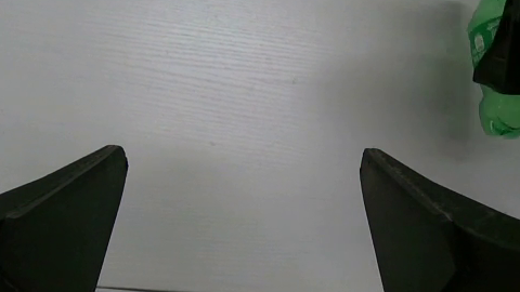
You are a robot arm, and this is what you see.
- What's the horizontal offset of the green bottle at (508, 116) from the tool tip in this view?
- About 0.214 m right.
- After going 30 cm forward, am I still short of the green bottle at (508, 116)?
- No.
